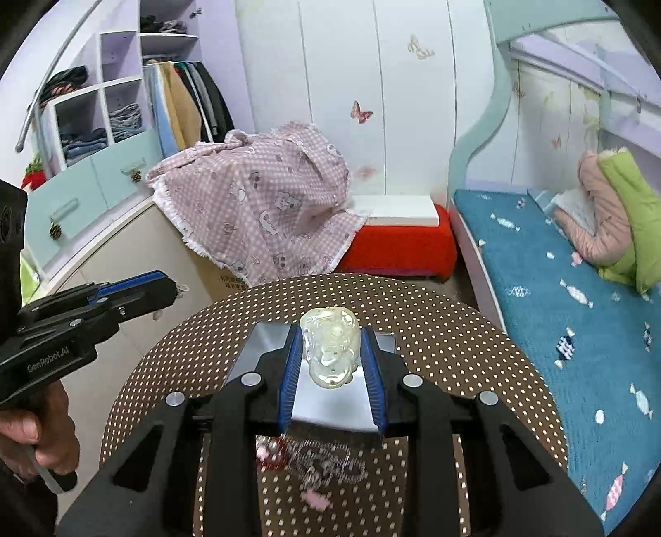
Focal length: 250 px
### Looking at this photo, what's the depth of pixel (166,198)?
0.841 m

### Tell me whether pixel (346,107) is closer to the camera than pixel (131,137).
no

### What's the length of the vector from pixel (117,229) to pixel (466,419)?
1.018 m

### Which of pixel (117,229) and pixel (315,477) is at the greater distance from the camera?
pixel (117,229)

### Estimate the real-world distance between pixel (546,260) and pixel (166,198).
1.543 m

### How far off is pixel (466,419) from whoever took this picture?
0.060 m

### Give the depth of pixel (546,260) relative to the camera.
0.746 m

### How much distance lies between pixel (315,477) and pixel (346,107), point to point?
1.457 m

